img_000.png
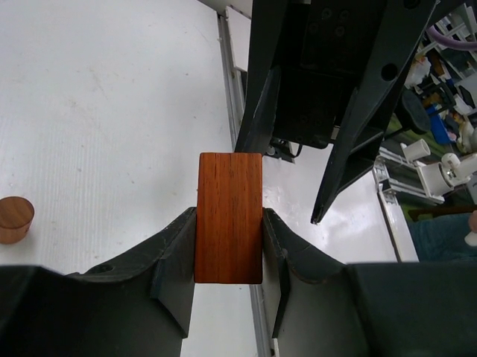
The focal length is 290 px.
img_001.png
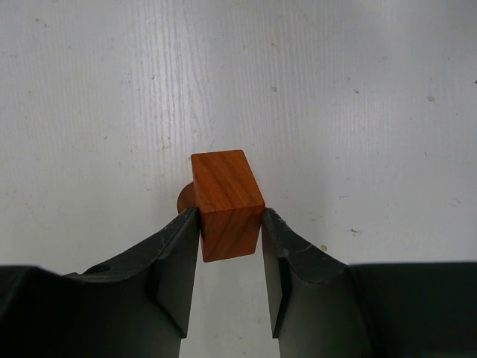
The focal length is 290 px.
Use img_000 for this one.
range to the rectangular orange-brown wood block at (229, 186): 133mm
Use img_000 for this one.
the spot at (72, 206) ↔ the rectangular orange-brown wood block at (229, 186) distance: 264mm
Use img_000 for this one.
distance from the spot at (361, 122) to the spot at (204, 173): 79mm
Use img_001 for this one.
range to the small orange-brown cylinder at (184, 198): 160mm
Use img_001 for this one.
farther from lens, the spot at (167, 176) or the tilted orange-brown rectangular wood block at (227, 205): the spot at (167, 176)
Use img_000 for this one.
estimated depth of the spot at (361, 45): 157mm
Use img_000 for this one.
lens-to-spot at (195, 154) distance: 463mm
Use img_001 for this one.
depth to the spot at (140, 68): 210mm
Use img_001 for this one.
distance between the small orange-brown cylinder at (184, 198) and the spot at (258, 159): 80mm
